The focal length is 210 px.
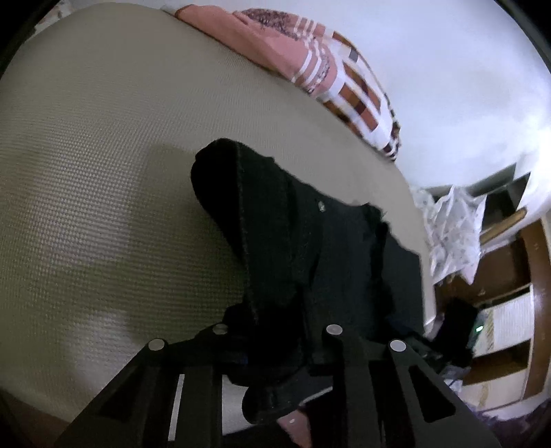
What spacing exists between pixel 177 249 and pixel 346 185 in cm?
28.7

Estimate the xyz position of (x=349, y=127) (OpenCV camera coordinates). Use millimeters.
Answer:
(178, -255, 448)

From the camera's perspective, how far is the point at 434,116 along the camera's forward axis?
1.865 ft

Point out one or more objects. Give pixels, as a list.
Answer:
- pants [275, 241]

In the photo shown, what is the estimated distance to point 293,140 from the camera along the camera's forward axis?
0.914 feet

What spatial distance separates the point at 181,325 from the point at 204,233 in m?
0.071

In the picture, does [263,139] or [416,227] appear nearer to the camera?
[263,139]

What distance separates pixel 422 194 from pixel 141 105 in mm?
1231

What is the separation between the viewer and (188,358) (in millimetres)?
61

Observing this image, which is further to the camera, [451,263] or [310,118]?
[451,263]

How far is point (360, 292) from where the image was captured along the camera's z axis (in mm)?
249

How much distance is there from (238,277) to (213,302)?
0.098ft

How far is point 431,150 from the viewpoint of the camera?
753 mm

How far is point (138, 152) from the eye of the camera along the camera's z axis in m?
0.137

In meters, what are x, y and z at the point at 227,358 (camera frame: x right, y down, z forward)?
(-0.017, 0.044, 0.064)

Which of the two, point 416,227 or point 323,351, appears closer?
point 323,351

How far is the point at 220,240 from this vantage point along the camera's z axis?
0.165 metres

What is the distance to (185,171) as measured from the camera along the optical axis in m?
0.161
